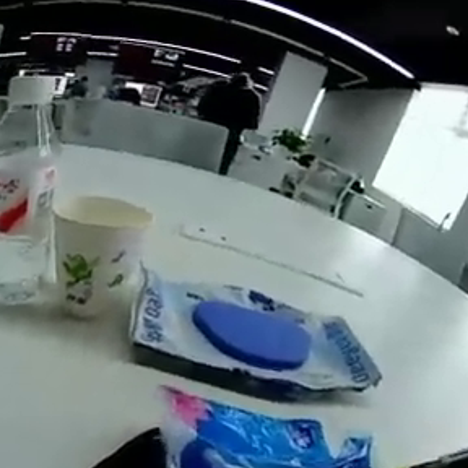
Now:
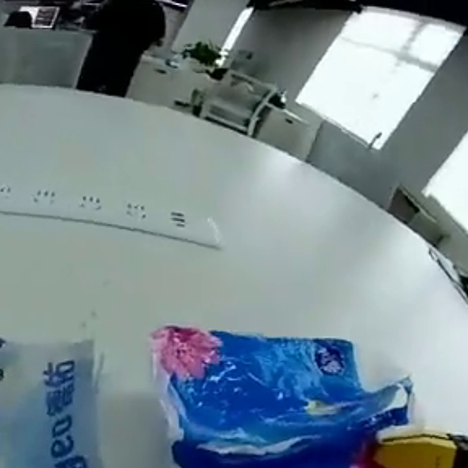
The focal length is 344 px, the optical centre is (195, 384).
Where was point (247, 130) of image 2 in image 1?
[334, 214]
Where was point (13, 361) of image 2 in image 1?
[308, 317]
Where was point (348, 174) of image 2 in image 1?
[422, 253]
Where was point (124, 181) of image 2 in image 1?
[302, 252]
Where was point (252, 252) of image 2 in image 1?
[379, 302]
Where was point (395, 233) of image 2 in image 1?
[462, 303]
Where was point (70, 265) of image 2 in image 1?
[302, 291]
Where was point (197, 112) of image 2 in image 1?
[290, 197]
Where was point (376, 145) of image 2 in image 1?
[446, 225]
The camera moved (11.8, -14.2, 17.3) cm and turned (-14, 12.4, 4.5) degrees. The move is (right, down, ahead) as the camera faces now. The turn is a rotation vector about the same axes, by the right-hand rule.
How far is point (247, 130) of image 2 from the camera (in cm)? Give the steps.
Match in image 1: (334, 214)
Lens distortion: too large to triangulate
Depth by eye ≈ 233.9 cm
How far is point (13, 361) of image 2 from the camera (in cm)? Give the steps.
Match in image 1: (308, 317)
Lens distortion: too large to triangulate
Depth by eye ≈ 14.3 cm
